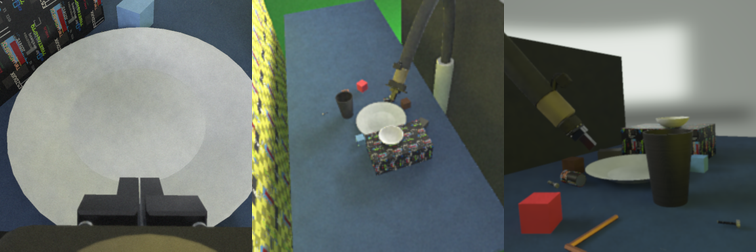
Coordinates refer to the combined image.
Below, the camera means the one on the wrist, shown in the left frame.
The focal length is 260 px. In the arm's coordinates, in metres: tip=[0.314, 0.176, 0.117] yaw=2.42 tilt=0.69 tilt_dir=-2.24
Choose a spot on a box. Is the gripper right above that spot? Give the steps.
Box: pixel (9, 35)
Spot straight below the gripper: (140, 216)
Gap right in the picture ~ -0.112 m
Gap up in the picture ~ 0.138 m
Picture right, in the arm's axes = (cos(yaw), sin(yaw)) = (cos(2.42), sin(2.42)) = (-0.751, 0.661)
Picture up, in the arm's axes = (-sin(yaw), cos(yaw)) = (-0.661, -0.751)
Move = gap right * picture right + gap up * picture up = -0.112 * (-0.751, 0.661) + 0.138 * (-0.661, -0.751) = (-0.007, -0.178) m
Goal = tip + move = (0.314, 0.176) + (-0.007, -0.178) = (0.307, -0.002) m
Length of the move = sqrt((-0.007)**2 + (-0.178)**2) = 0.178 m
Lined up (within 0.02 m)? 0.178 >= 0.02, so no
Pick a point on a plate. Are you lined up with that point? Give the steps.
Plate: pixel (137, 122)
Spot straight below the gripper: (140, 216)
Gap right in the picture ~ -0.002 m
Gap up in the picture ~ 0.081 m
Picture right, in the arm's axes = (cos(yaw), sin(yaw)) = (cos(2.42), sin(2.42)) = (-0.751, 0.661)
Picture up, in the arm's axes = (-sin(yaw), cos(yaw)) = (-0.661, -0.751)
Move = gap right * picture right + gap up * picture up = -0.002 * (-0.751, 0.661) + 0.081 * (-0.661, -0.751) = (-0.052, -0.062) m
Goal = tip + move = (0.314, 0.176) + (-0.052, -0.062) = (0.262, 0.114) m
Length of the move = sqrt((-0.052)**2 + (-0.062)**2) = 0.081 m
Lined up (within 0.02 m)? 0.081 >= 0.02, so no
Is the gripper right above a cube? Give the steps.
Cube: pixel (135, 11)
Spot straight below the gripper: (140, 216)
Gap right in the picture ~ -0.004 m
Gap up in the picture ~ 0.208 m
Picture right, in the arm's axes = (cos(yaw), sin(yaw)) = (cos(2.42), sin(2.42)) = (-0.751, 0.661)
Picture up, in the arm's axes = (-sin(yaw), cos(yaw)) = (-0.661, -0.751)
Move = gap right * picture right + gap up * picture up = -0.004 * (-0.751, 0.661) + 0.208 * (-0.661, -0.751) = (-0.134, -0.159) m
Goal = tip + move = (0.314, 0.176) + (-0.134, -0.159) = (0.180, 0.017) m
Length of the move = sqrt((-0.134)**2 + (-0.159)**2) = 0.208 m
Lined up (within 0.02 m)? 0.208 >= 0.02, so no
